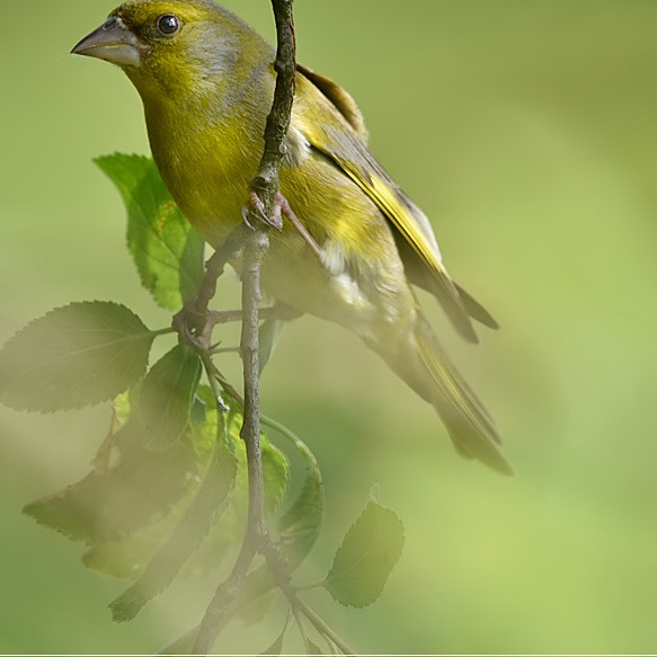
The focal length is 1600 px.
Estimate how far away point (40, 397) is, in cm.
31.6
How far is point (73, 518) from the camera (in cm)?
32.5
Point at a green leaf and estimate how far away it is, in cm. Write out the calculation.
Pixel: (184, 530)
Edge pixels: (126, 620), (234, 454)
Span in pixels = √((234 − 126)² + (620 − 454)²) = 198 px
Physical span ≈ 3.9 cm
Depth = focal length × physical span / span in pixels = 1600 × 3.9 / 198 = 31.5 cm
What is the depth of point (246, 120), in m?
0.384
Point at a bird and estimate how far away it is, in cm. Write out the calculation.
Pixel: (317, 192)
Edge pixels: (130, 1), (511, 471)
Span in pixels = √((511 − 130)² + (471 − 1)²) = 605 px
Physical span ≈ 15.1 cm
Depth = focal length × physical span / span in pixels = 1600 × 15.1 / 605 = 39.9 cm
